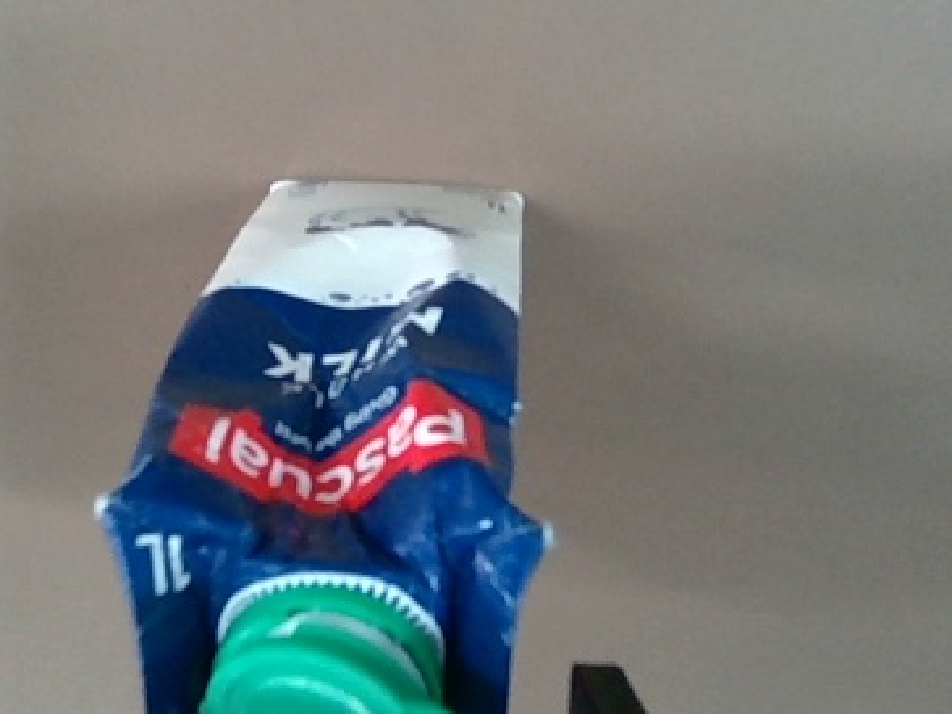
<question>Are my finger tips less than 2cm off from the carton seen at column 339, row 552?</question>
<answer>no</answer>
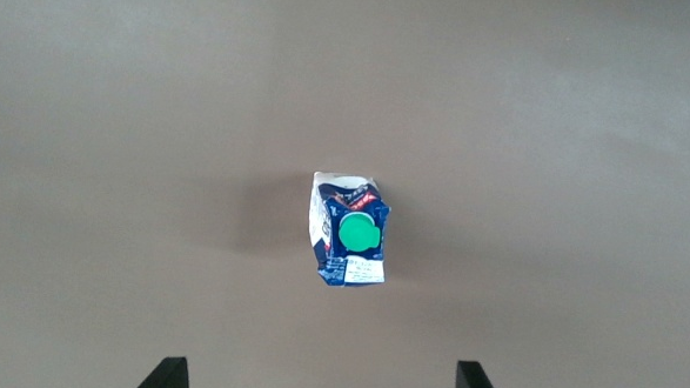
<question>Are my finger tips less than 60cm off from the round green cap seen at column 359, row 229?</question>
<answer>yes</answer>
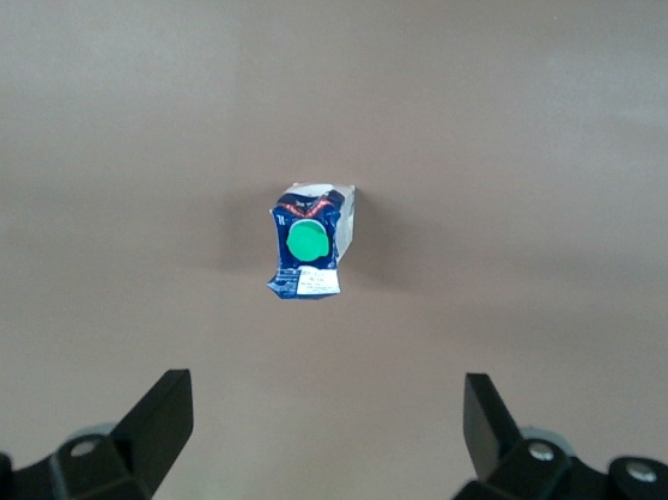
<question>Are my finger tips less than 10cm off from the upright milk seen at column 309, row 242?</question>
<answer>no</answer>
